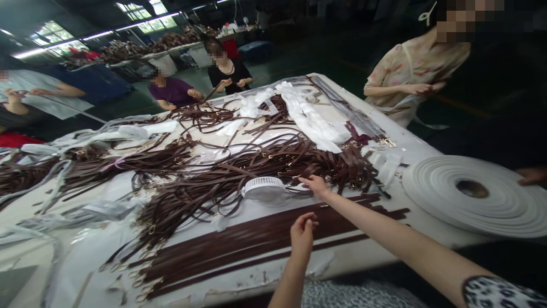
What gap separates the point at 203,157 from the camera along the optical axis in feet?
3.17

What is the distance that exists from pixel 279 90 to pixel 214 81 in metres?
0.86

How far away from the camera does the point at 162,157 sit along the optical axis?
92.5cm

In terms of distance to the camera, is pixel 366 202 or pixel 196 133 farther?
pixel 196 133

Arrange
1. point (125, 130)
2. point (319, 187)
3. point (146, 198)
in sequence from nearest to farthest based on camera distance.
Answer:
point (319, 187) → point (146, 198) → point (125, 130)

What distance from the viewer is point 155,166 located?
0.92 metres

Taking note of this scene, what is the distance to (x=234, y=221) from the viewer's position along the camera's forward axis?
0.65m

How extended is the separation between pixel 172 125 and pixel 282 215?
1542mm

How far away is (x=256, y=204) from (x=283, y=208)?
5.32 inches

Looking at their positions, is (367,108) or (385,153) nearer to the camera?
(385,153)

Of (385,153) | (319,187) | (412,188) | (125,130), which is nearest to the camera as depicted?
(319,187)

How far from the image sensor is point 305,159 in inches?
27.46

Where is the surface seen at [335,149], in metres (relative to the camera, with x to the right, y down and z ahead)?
(0.296, -0.039, 0.708)

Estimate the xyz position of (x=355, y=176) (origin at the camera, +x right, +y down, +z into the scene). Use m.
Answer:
(0.341, 0.128, 0.598)

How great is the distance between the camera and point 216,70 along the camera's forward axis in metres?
1.55

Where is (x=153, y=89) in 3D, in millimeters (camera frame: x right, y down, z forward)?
(-1600, -1114, 1720)

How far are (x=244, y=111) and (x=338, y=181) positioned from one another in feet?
3.49

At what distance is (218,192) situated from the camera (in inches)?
29.60

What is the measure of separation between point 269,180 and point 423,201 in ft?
2.03

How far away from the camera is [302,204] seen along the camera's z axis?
0.64 metres

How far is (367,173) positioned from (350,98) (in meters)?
0.95

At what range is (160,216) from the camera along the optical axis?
2.233 ft

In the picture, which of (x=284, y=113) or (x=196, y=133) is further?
(x=196, y=133)
